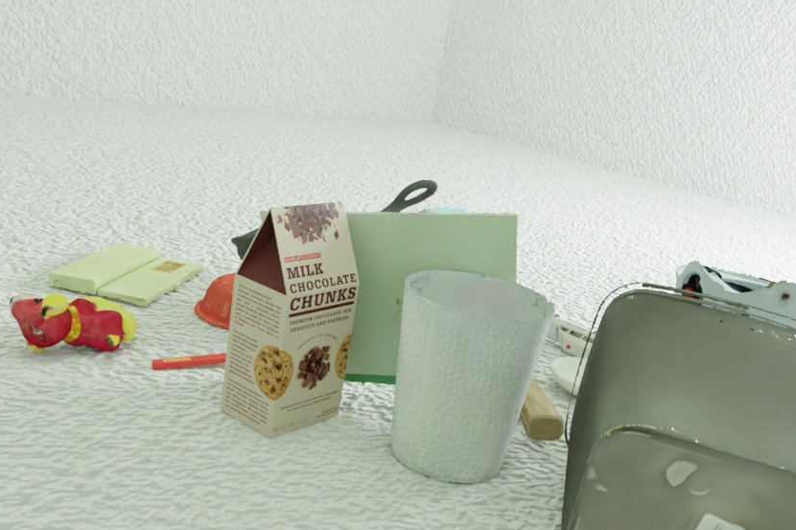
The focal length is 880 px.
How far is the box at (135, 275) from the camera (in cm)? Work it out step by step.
Edges: (49, 281), (201, 265)
True size ~ 20.2 cm
Size in pixels = sqrt((201 - 49)**2 + (281 - 265)**2) = 153 px
Distance from the camera = focal length * true size / size in pixels = 880 * 20.2 / 153 = 116.2 cm
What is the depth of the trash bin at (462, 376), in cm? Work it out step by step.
Edges: (472, 273), (472, 484)
True size ~ 19.1 cm
Size in pixels = 484 - 273 = 211 px
Distance from the camera = focal length * true size / size in pixels = 880 * 19.1 / 211 = 79.7 cm
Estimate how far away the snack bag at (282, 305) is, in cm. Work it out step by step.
Edges: (303, 205), (276, 436)
True size ~ 21.7 cm
Size in pixels = sqrt((303 - 276)**2 + (436 - 205)**2) = 233 px
Distance from the camera = focal length * true size / size in pixels = 880 * 21.7 / 233 = 82.0 cm
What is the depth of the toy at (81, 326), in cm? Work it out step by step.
Edges: (17, 322), (135, 321)
True size ~ 12.4 cm
Size in pixels = sqrt((135 - 17)**2 + (322 - 321)**2) = 118 px
Distance from the camera = focal length * true size / size in pixels = 880 * 12.4 / 118 = 92.5 cm
